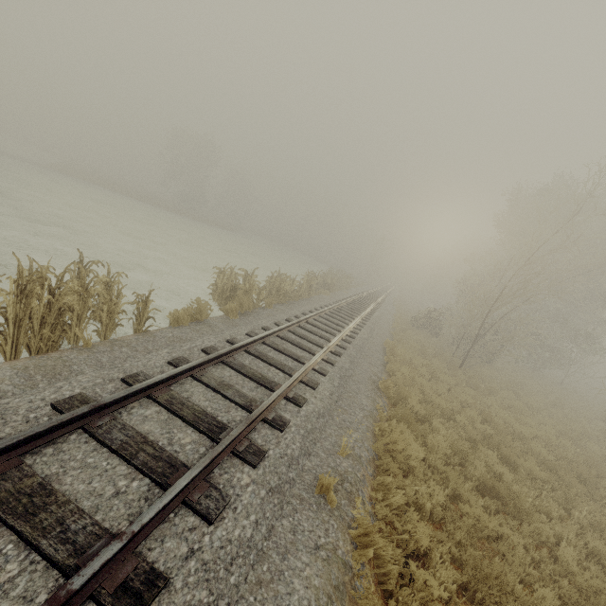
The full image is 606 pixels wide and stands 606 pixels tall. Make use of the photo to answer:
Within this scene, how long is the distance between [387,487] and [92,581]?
428cm

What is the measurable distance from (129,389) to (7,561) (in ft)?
6.85

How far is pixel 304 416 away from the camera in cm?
577

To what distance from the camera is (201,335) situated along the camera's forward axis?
302 inches

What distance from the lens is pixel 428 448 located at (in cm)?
719

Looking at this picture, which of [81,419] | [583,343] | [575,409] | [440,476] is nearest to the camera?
[81,419]

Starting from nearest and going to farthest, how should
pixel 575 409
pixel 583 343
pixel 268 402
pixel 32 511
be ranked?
pixel 32 511 < pixel 268 402 < pixel 575 409 < pixel 583 343

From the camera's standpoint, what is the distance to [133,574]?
2490 mm

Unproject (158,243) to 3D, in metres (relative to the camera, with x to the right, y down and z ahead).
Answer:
(-9.63, -3.95, 20.20)

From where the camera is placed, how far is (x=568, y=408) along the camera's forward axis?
18500mm

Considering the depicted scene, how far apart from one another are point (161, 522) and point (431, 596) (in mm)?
3382

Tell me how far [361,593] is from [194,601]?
1.80 m

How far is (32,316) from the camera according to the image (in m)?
5.32

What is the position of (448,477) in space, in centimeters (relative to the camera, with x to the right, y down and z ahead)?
(317, 381, 661)

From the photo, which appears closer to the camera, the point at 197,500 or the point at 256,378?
the point at 197,500

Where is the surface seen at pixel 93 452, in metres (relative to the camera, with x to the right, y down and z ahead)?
(-2.37, 1.69, 3.42)

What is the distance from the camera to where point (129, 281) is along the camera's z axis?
37.7 feet

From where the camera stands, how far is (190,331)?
25.1 feet

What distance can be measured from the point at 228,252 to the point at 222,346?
23238mm

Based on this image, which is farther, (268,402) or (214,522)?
(268,402)

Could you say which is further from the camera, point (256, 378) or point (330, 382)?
point (330, 382)
